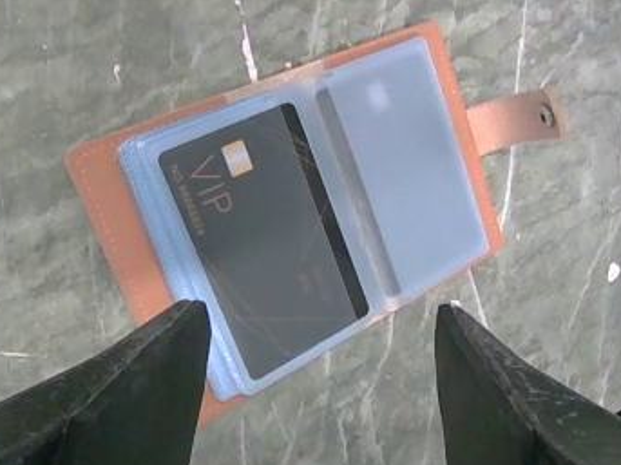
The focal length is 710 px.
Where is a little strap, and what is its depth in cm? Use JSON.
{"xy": [518, 120], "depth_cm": 30.0}
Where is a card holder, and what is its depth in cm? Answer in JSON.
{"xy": [102, 180], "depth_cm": 22.7}
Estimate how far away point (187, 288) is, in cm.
23.7
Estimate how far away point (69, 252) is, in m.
0.228
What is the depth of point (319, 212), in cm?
25.9
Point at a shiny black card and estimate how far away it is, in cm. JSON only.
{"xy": [261, 236], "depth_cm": 24.8}
